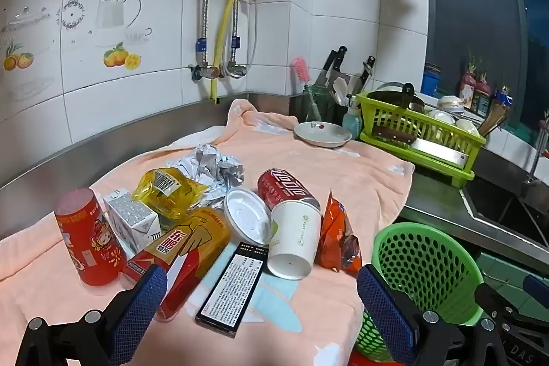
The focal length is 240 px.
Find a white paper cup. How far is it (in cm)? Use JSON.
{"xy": [295, 220], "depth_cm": 28.9}
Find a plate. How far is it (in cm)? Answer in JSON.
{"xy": [320, 134], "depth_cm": 74.6}
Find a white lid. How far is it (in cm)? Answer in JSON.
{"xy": [248, 215], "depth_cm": 35.0}
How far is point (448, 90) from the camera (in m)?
0.68
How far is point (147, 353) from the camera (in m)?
0.18
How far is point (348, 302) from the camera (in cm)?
25.4
